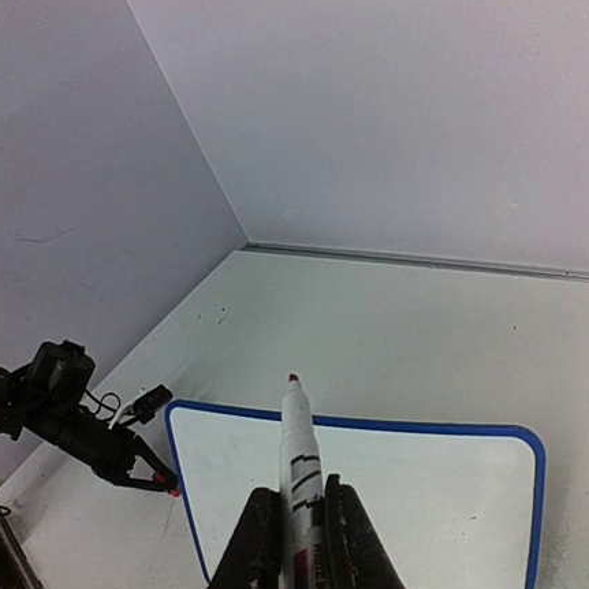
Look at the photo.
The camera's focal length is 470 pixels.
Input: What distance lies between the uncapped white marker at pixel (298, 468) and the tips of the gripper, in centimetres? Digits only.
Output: 0.9
